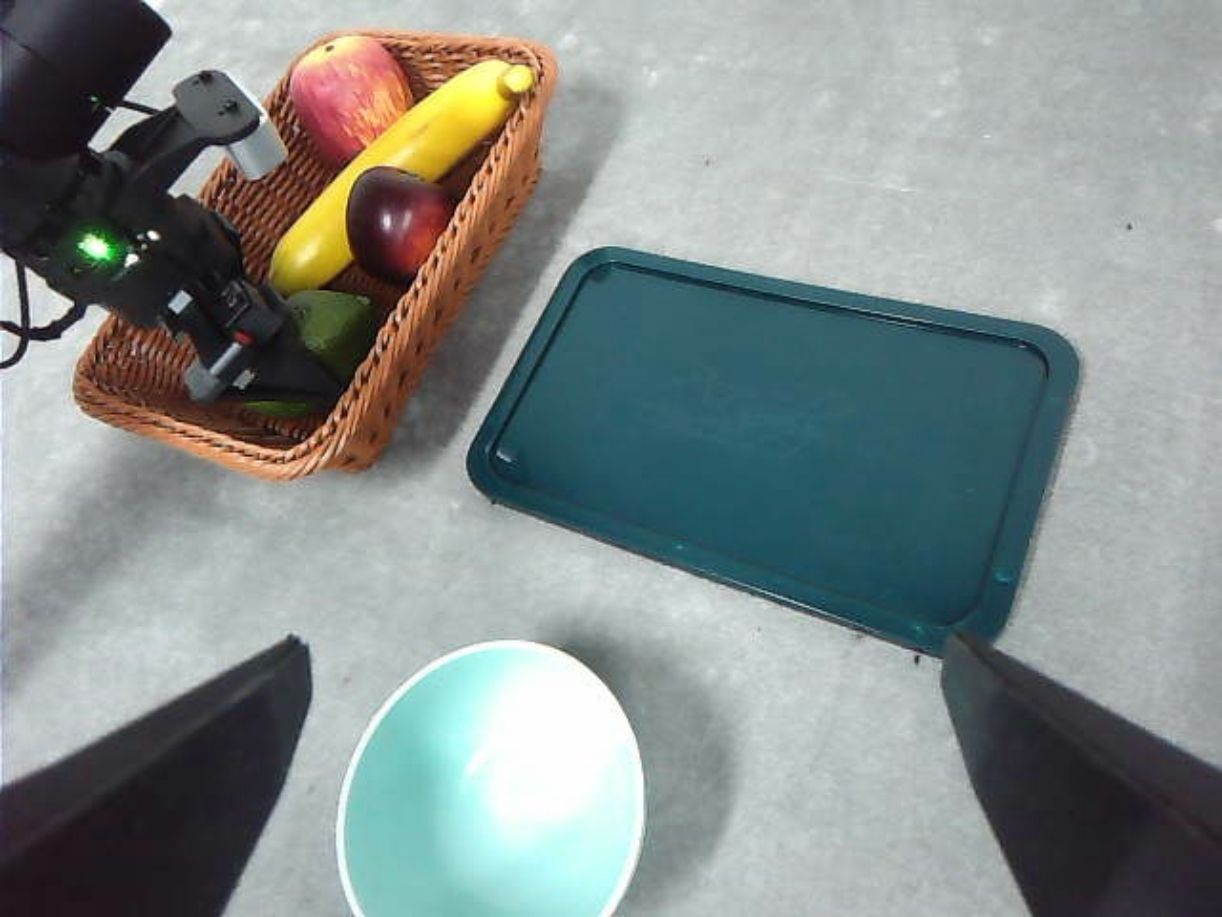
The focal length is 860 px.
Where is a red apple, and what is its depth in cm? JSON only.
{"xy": [354, 86], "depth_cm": 51.2}
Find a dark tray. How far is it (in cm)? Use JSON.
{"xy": [783, 440], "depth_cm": 41.2}
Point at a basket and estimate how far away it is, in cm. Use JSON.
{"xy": [411, 325], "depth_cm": 42.9}
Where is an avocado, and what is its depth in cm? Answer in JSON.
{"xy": [335, 331], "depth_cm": 44.9}
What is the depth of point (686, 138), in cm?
52.5
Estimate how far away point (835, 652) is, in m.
0.36
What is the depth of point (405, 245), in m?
0.46
